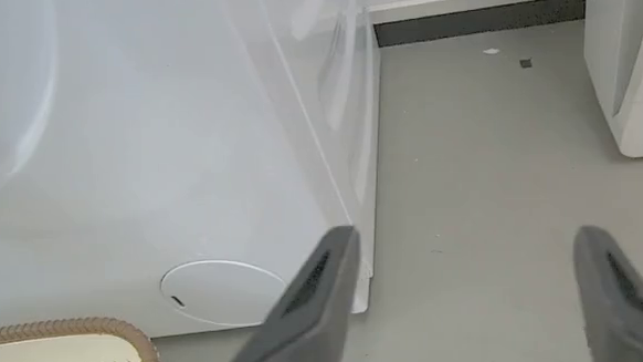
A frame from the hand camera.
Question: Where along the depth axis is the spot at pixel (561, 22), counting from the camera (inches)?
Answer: Its depth is about 32.7 inches.

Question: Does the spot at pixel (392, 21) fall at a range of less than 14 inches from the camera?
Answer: No.

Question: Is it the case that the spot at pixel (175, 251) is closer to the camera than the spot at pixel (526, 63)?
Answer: Yes.

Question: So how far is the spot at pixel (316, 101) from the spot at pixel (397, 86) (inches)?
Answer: Straight line: 16.0 inches.

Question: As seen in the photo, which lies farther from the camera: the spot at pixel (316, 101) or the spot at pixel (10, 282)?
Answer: I'd go with the spot at pixel (10, 282).

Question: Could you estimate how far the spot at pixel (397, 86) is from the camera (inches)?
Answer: Looks like 32.9 inches.

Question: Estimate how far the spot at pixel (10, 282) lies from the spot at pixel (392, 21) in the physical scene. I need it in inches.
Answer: roughly 24.6 inches

